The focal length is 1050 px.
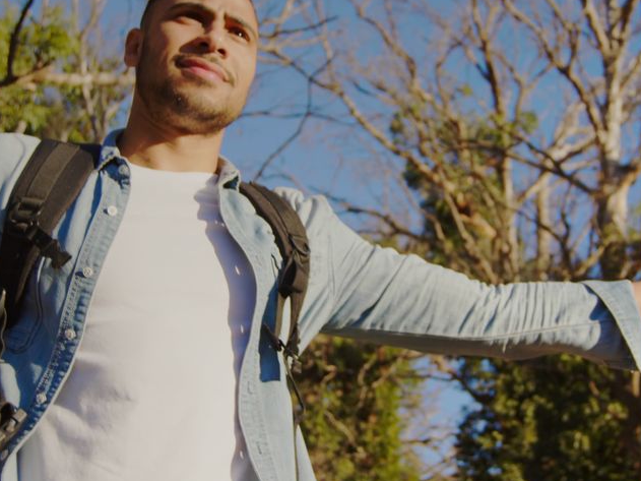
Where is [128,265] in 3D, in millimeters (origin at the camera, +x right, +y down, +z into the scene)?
(-356, 47, 1984)

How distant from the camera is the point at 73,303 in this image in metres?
1.92

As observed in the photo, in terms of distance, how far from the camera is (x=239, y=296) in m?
2.05

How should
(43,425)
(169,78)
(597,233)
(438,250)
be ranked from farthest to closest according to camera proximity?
(438,250)
(597,233)
(169,78)
(43,425)

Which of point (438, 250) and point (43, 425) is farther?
point (438, 250)

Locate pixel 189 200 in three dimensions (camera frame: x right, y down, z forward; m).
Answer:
(-0.27, -0.08, 2.19)

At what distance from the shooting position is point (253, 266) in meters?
2.08

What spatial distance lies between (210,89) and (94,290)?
0.53 meters

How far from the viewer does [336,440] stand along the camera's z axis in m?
17.4

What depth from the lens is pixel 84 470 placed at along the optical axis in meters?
1.81

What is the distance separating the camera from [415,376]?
15376 mm

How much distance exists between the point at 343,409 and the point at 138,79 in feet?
53.5

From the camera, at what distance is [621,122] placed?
51.4ft

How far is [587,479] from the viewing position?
14.7m

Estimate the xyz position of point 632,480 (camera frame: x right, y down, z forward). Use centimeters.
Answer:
(442, 340, 1457)

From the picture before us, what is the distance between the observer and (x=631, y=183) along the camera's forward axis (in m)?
14.8

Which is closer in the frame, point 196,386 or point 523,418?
point 196,386

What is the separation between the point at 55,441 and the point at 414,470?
17480 mm

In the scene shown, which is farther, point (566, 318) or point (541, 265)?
point (541, 265)

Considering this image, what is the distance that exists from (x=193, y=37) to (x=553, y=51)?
14.0 m

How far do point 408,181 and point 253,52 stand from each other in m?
15.0

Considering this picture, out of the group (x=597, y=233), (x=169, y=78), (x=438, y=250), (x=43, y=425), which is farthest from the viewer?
(x=438, y=250)

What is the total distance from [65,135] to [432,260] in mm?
5461
